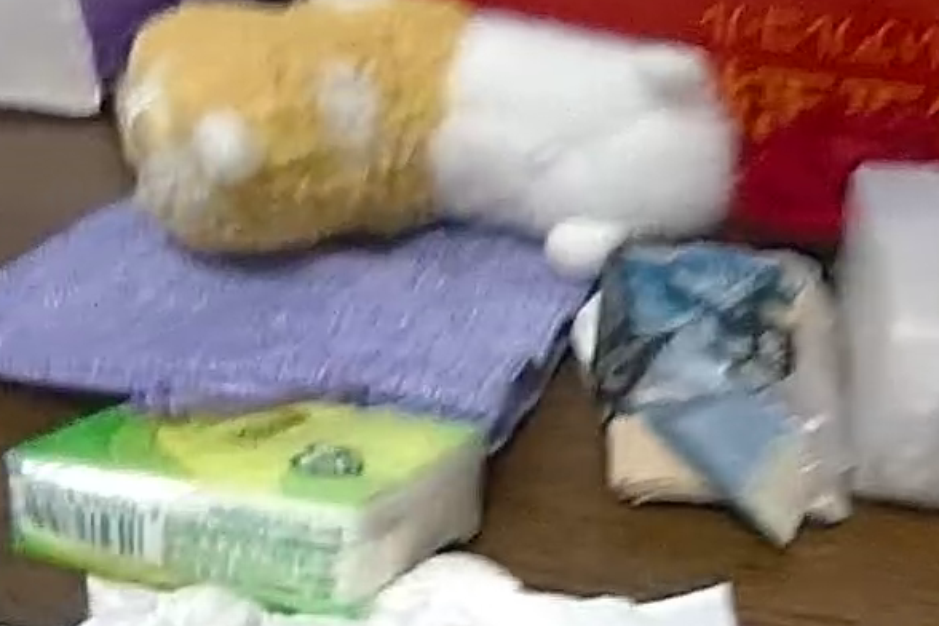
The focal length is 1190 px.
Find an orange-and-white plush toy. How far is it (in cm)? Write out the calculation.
Position in the image: (412, 134)
Opposite edges: (115, 114), (736, 132)
Span in the image = √((736 − 115)² + (132 − 114)²) = 621 px
Actual span ≈ 13.2 cm
Distance from the camera = focal length × actual span ÷ span in the image = 1190 × 13.2 ÷ 621 = 25.3 cm
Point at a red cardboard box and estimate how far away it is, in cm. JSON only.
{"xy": [891, 39], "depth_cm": 25.7}
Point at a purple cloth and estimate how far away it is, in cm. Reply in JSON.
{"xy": [253, 318], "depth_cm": 24.4}
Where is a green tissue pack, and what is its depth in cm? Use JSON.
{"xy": [245, 502], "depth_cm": 16.8}
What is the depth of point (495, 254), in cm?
26.2
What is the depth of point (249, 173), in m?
0.221
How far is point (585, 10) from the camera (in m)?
0.288
